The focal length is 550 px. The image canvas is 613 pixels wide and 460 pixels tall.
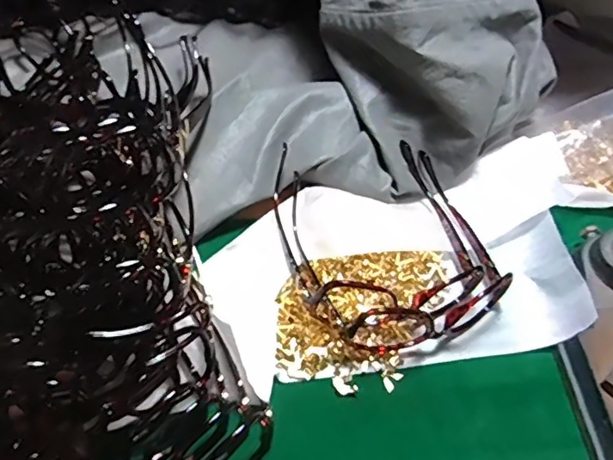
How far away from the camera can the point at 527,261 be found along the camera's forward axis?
1.501ft

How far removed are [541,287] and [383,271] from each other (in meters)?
0.127

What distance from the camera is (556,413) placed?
0.402 meters

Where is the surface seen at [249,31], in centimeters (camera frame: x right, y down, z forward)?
(-6.1, -20.9, 59.0)

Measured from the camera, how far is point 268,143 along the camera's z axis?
1.485 feet

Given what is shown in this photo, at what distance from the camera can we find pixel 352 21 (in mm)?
446

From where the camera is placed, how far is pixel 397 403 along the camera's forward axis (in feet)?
1.281

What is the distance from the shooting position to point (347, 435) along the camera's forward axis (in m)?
0.375

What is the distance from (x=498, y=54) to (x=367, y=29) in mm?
111

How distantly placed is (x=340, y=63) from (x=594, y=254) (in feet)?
0.836

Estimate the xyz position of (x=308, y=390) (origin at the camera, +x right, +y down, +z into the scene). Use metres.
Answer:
(0.001, 0.114, 0.387)

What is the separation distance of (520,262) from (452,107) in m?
0.138

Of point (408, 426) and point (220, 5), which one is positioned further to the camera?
point (220, 5)

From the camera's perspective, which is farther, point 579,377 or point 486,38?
point 486,38

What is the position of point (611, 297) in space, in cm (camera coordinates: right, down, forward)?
(22.9, 5.2, 42.3)

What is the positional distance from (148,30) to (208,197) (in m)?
0.250

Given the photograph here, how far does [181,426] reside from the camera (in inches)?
13.92

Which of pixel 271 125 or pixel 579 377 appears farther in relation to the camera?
pixel 271 125

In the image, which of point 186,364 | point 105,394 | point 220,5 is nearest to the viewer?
point 105,394

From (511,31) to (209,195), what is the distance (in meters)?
0.285

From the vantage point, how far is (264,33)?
0.594 m

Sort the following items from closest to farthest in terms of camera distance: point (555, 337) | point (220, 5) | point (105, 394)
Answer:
1. point (105, 394)
2. point (555, 337)
3. point (220, 5)

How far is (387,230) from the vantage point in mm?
452
